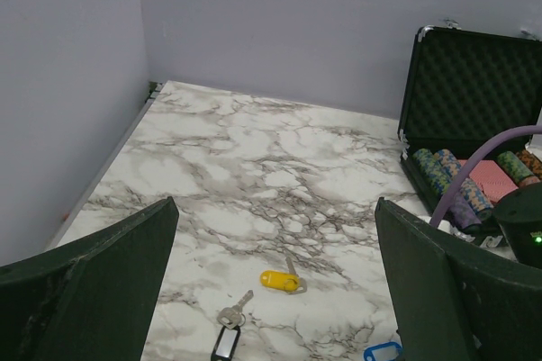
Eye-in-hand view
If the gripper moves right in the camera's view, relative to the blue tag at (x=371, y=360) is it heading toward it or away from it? Toward it.
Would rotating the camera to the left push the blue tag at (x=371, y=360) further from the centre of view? Yes.
